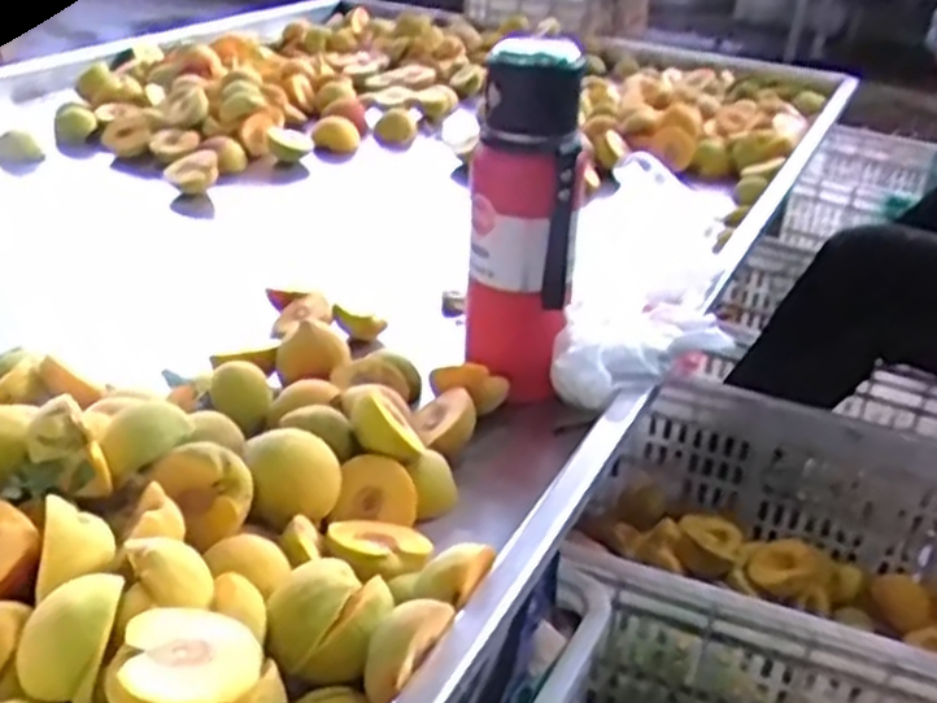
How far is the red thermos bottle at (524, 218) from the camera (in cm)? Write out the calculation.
Endpoints: (529, 35), (519, 402)
Physical size ≈ 27.6 cm
Size in pixels = √((529 − 519)² + (402 − 35)²) = 367 px
Focal length ≈ 970 px
Depth = focal length × physical size / size in pixels = 970 × 27.6 / 367 = 72.9 cm
